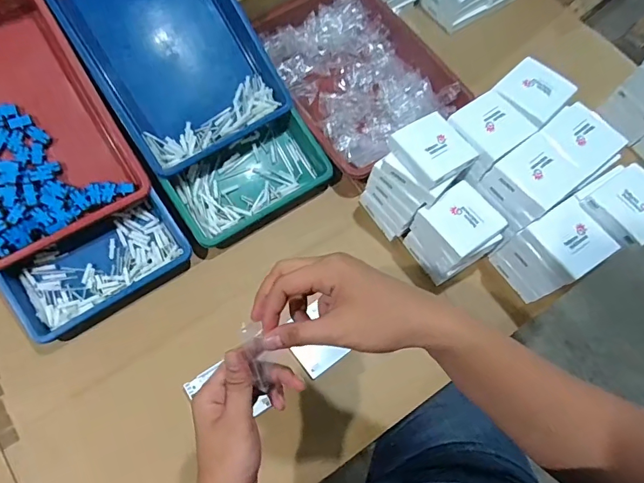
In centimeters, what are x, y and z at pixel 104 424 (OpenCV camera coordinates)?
(-29.1, 24.6, 54.6)

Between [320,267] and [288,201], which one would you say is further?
[288,201]

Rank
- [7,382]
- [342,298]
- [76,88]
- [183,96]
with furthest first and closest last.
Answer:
[183,96]
[76,88]
[7,382]
[342,298]

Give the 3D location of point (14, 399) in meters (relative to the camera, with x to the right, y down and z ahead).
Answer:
(-0.407, 0.209, 0.533)

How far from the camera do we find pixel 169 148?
0.64 metres

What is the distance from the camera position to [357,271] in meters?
0.35

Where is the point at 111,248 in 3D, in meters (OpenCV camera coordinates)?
(-0.308, 0.011, 0.613)

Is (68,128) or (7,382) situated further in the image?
(68,128)

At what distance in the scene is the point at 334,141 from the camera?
2.396 ft

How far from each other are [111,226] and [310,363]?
351 millimetres

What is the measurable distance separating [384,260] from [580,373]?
1058mm

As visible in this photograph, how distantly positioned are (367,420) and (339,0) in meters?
0.71

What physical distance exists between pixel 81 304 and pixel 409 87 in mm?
612

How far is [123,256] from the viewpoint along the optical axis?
24.16 inches

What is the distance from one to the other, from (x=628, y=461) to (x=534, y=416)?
0.07 meters

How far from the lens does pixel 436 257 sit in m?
0.61

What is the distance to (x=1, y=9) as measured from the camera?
55.9 centimetres

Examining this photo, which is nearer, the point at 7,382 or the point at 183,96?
the point at 7,382

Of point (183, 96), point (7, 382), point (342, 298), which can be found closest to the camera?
point (342, 298)

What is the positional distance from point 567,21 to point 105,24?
0.84 m

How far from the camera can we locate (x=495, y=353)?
1.126 ft

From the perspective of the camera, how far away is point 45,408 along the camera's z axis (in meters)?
0.53

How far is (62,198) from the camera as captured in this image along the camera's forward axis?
1.905 feet
